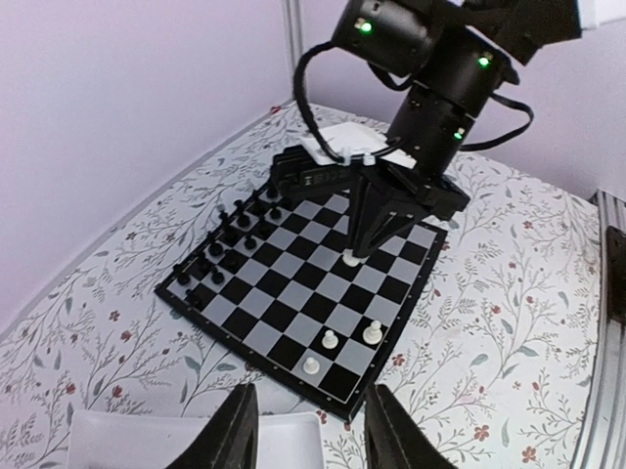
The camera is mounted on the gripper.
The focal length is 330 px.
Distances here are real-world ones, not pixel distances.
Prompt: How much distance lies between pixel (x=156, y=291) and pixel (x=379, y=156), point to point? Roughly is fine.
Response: It comes to 33 centimetres.

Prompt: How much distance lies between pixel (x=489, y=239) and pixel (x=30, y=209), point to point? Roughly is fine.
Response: It comes to 68 centimetres.

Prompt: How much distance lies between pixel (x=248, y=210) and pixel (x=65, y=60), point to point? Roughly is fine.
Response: It comes to 36 centimetres.

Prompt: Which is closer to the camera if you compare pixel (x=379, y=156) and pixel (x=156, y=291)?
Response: Pixel (x=379, y=156) is closer to the camera.

